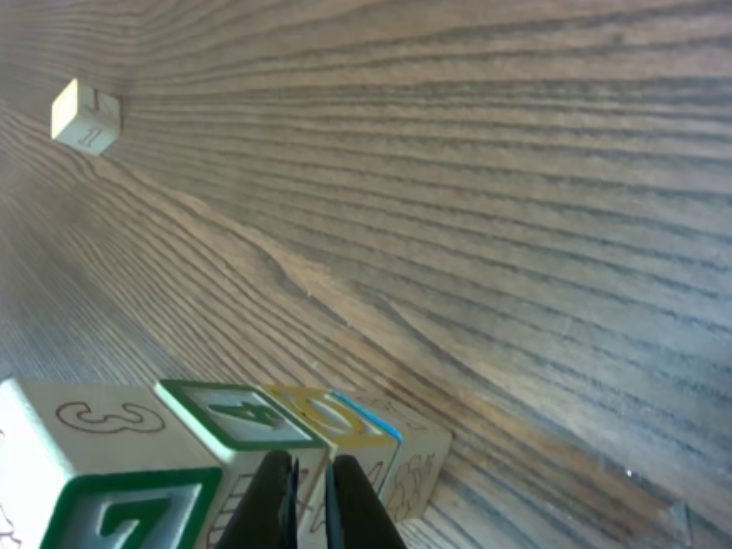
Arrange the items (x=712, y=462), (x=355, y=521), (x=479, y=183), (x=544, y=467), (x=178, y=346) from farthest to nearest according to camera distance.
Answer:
1. (x=178, y=346)
2. (x=479, y=183)
3. (x=544, y=467)
4. (x=712, y=462)
5. (x=355, y=521)

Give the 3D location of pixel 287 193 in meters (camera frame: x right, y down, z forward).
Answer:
(-0.034, -0.035, 0.235)

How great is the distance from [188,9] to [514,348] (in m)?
0.28

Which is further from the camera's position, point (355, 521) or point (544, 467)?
point (544, 467)

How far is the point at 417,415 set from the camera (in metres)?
0.17

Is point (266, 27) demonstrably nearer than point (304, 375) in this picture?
No

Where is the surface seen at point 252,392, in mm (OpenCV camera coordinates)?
(-28, 29, 131)

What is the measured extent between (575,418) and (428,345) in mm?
49

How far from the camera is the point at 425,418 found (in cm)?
17.2

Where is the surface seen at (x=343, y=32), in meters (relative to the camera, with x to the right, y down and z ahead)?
(-0.010, -0.105, 0.237)

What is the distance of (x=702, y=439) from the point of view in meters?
0.13

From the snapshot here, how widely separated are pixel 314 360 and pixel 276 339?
23 mm

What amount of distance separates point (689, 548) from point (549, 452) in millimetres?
36

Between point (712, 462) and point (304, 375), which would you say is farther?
point (304, 375)

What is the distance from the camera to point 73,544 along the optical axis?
76 millimetres

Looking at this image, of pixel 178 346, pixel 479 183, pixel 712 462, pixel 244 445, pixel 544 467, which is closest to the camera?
pixel 244 445

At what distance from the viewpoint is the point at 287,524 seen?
0.229ft

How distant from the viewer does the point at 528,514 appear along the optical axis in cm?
15.1

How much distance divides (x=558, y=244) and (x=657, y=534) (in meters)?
0.08

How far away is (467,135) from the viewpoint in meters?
0.19

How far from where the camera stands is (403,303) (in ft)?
0.62

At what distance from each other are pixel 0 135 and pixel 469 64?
47.1cm

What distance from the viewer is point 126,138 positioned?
1.087 ft
